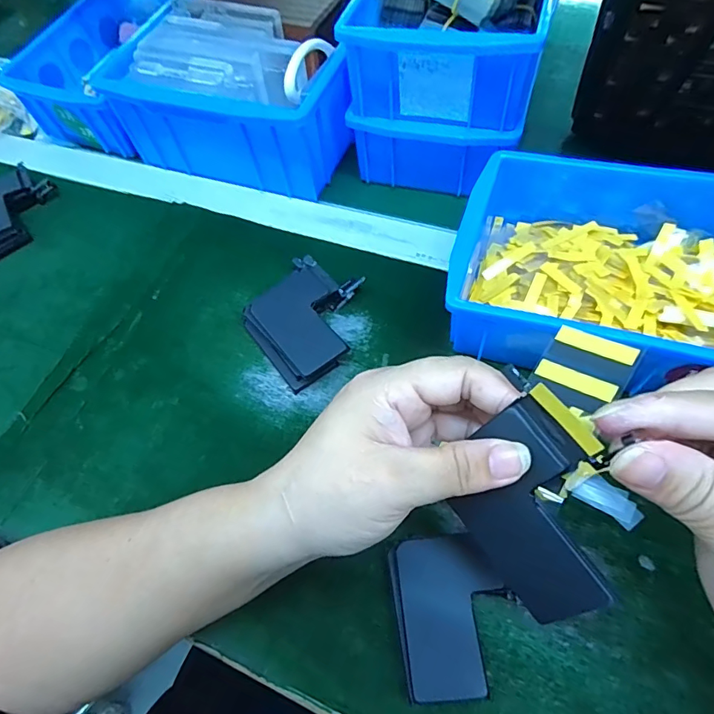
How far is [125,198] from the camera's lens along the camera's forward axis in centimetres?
44.7

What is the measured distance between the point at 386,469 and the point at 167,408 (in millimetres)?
216

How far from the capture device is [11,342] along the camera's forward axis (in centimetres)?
36.2

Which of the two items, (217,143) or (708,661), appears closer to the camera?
(708,661)

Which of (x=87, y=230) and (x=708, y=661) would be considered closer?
(x=708, y=661)

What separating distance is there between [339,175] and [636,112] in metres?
0.239

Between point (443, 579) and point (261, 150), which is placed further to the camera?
point (261, 150)

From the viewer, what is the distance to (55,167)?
469 millimetres

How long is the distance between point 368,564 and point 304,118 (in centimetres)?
31.3

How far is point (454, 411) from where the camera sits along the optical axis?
0.670ft

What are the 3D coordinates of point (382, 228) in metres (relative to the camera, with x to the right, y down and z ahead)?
(0.020, -0.105, 0.399)

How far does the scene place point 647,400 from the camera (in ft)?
0.489

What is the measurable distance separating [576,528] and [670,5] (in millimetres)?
288

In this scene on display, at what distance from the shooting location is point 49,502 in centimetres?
29.1

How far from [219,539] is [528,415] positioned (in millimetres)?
133

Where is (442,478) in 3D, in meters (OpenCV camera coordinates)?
(0.031, 0.046, 0.167)

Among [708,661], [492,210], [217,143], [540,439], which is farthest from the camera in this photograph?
[217,143]

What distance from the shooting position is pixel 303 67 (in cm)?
40.5

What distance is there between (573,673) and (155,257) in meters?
0.413

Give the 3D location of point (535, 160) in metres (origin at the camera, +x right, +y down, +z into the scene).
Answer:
(0.120, -0.131, 0.332)

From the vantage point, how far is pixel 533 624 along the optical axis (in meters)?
0.235

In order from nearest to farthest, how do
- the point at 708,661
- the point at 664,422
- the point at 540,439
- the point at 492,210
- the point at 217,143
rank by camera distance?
the point at 664,422 < the point at 540,439 < the point at 708,661 < the point at 492,210 < the point at 217,143

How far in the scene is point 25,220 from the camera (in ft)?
1.462
